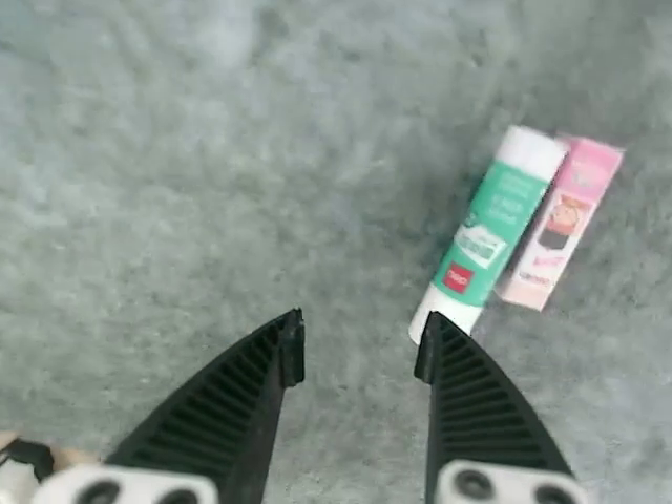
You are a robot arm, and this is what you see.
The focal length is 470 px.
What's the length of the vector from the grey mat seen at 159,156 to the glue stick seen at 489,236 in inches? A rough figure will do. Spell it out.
Five inches.
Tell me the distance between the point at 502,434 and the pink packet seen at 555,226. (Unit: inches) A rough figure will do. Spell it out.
Four inches.
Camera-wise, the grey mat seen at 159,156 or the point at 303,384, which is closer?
The grey mat seen at 159,156.
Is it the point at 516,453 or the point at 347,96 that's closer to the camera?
The point at 516,453.
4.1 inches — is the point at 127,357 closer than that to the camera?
No.
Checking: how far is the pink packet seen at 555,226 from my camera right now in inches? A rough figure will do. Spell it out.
Six inches.
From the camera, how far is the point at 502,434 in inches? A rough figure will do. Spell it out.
Three inches.
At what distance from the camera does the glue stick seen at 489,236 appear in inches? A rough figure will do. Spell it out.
Six inches.
